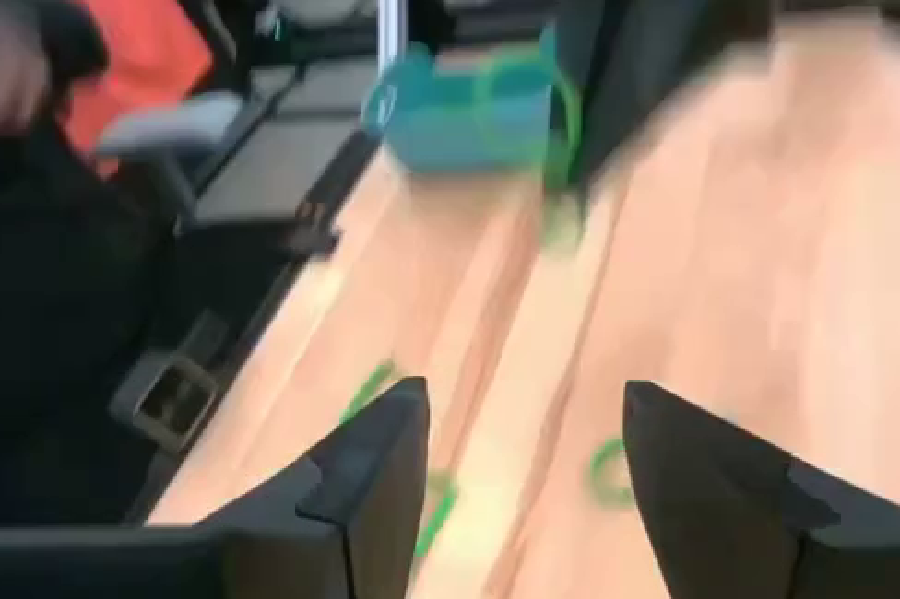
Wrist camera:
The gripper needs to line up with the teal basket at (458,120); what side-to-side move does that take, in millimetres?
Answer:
22 mm left
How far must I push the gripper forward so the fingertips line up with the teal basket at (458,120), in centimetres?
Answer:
about 34.2 cm
